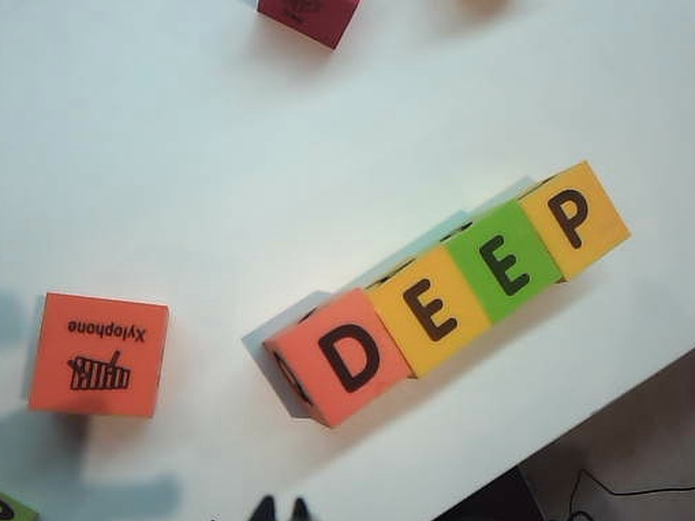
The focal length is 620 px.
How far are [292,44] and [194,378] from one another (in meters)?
0.200

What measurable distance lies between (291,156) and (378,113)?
6.1 cm

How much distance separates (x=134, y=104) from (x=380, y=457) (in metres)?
0.238

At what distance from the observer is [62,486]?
306mm

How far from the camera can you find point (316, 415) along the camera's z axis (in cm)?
31.3

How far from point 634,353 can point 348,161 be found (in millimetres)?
221

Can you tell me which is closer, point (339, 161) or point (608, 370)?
point (339, 161)

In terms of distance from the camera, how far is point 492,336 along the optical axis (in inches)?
14.82

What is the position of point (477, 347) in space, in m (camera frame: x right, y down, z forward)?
(0.078, 0.052, 0.373)

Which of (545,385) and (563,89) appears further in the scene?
(563,89)

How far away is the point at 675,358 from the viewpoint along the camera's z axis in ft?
1.340

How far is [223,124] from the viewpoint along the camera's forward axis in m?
0.350

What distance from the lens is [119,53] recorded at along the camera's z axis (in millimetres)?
340

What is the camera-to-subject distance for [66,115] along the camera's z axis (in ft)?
1.079

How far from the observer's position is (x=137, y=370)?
0.274 meters

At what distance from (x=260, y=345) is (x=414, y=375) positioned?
8.8 centimetres

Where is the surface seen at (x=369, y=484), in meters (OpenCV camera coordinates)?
(0.012, 0.126, 0.345)

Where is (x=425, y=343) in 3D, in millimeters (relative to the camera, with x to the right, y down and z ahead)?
(39, 42, 311)

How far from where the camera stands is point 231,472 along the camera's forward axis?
32.7 centimetres

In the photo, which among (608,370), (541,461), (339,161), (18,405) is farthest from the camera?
(541,461)

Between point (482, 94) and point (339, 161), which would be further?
point (482, 94)

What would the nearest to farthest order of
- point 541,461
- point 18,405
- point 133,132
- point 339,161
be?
point 18,405, point 133,132, point 339,161, point 541,461

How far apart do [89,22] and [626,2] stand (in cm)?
34.8
